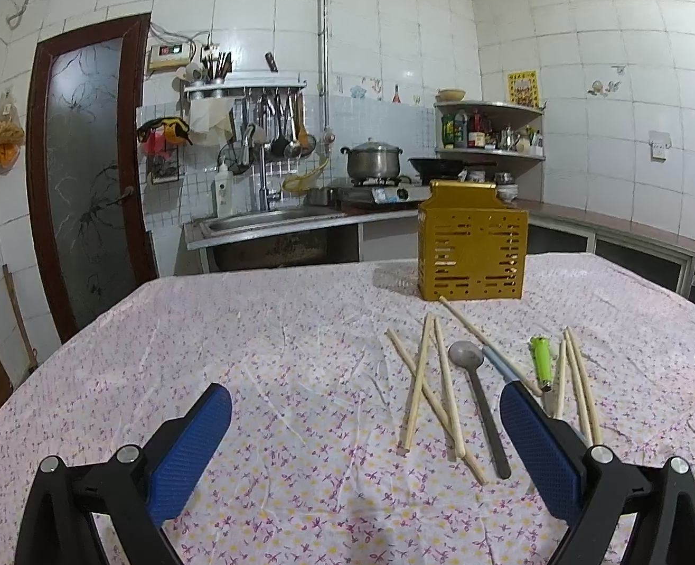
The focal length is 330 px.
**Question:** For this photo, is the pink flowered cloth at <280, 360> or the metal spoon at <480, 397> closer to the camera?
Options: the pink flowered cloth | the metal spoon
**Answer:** the metal spoon

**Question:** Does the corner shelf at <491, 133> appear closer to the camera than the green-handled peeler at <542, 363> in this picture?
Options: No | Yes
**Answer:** No

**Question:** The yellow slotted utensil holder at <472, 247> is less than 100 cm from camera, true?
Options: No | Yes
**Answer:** Yes

